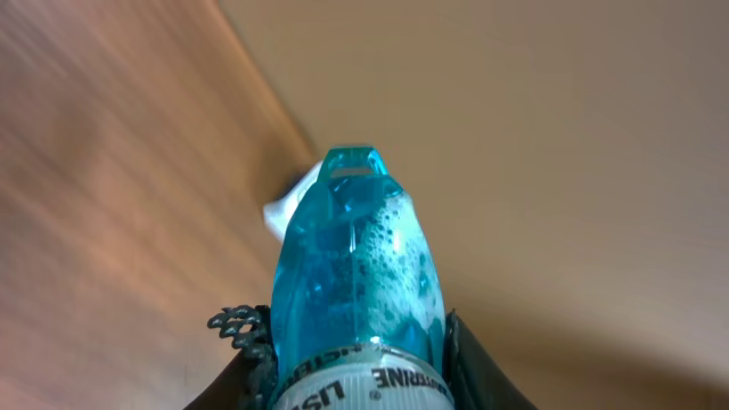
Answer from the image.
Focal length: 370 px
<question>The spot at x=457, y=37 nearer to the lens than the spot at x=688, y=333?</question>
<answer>yes</answer>
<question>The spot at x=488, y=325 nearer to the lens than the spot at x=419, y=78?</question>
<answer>no</answer>
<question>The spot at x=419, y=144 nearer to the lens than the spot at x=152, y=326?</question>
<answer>no</answer>
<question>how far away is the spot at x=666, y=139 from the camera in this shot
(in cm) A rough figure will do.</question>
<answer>43</answer>
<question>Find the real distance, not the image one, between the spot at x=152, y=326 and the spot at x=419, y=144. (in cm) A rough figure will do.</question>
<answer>45</answer>
